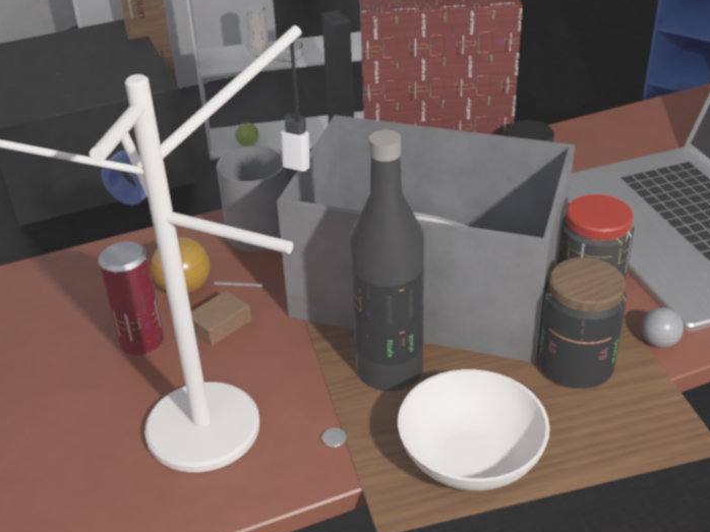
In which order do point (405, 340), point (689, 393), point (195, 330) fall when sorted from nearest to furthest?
point (405, 340) → point (195, 330) → point (689, 393)

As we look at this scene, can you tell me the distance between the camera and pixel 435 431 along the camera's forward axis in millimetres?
1013

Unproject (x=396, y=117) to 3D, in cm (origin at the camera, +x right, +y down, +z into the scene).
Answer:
(5.3, -19.2, 124.7)

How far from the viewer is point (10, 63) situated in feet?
8.614

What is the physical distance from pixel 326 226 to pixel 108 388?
1.012 ft

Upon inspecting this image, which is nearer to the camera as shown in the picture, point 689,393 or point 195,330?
point 195,330

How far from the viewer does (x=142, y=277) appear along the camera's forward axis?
1071mm

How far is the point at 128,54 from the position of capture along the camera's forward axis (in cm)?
264.2

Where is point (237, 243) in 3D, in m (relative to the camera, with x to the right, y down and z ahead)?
(-0.157, -0.030, 1.289)

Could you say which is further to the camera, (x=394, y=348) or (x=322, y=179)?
(x=322, y=179)

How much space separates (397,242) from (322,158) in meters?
0.268

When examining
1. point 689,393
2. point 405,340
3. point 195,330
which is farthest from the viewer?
point 689,393

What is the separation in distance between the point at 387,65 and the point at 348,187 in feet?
0.561

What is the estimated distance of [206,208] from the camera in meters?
2.559

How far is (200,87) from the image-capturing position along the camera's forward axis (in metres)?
2.611

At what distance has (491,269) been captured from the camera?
3.406ft

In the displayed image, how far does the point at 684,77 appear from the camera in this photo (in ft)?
7.926

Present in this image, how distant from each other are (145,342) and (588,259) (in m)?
0.508

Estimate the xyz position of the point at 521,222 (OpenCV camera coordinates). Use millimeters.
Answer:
(210, -55, 1226)

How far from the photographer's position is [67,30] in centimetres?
278.8

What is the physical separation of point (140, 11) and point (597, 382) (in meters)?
2.027

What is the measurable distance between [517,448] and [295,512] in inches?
9.21

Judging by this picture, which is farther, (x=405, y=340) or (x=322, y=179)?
(x=322, y=179)
